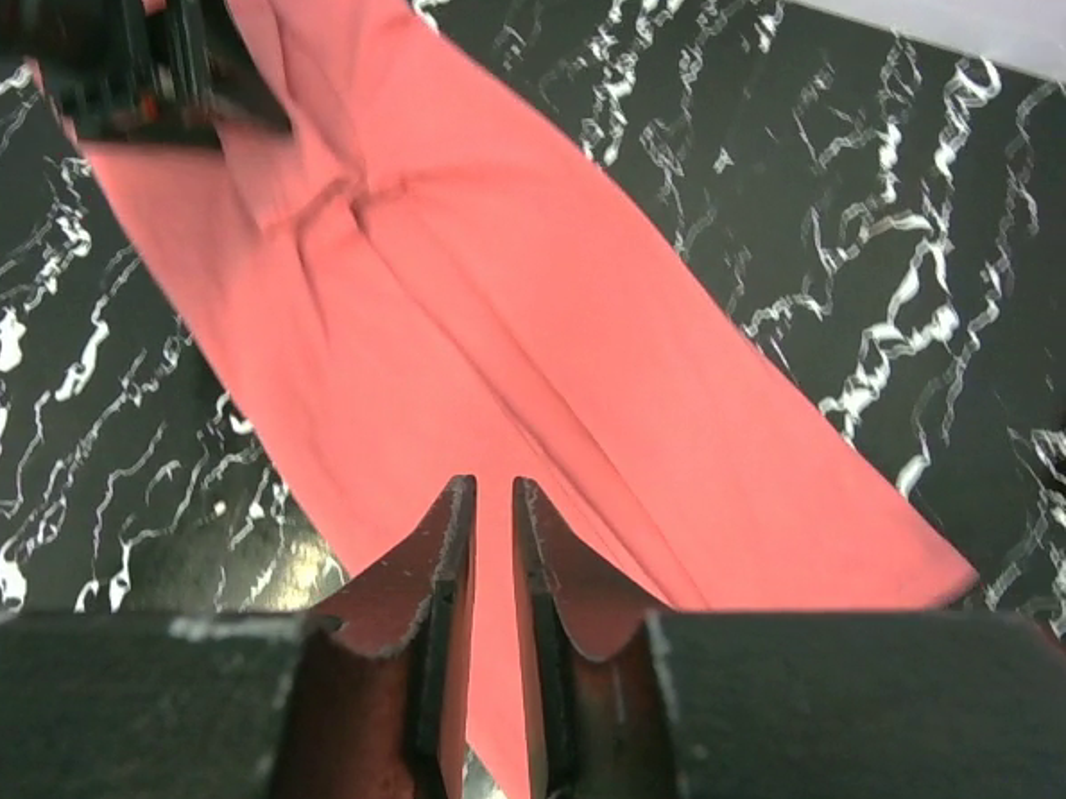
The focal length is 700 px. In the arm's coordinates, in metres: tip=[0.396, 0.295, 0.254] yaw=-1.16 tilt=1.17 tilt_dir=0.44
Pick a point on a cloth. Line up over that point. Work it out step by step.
Cloth: pixel (427, 298)
Spot straight below the gripper: (522, 571)
Error right in the image ≈ -0.052 m
Error up in the image ≈ 0.154 m
Image right, in the arm's axes = (cos(yaw), sin(yaw)) = (cos(-1.16), sin(-1.16)) = (0.399, -0.917)
Image up, in the arm's axes = (-sin(yaw), cos(yaw)) = (0.917, 0.399)
Move = error right × image right + error up × image up = -0.052 × (0.399, -0.917) + 0.154 × (0.917, 0.399) = (0.120, 0.109) m
Target = tip + move = (0.396, 0.295) + (0.120, 0.109) = (0.516, 0.404) m
Length of the move = √(0.120² + 0.109²) = 0.162 m
Lined up before the move (within 0.02 m)? 0.162 ≥ 0.02, so no
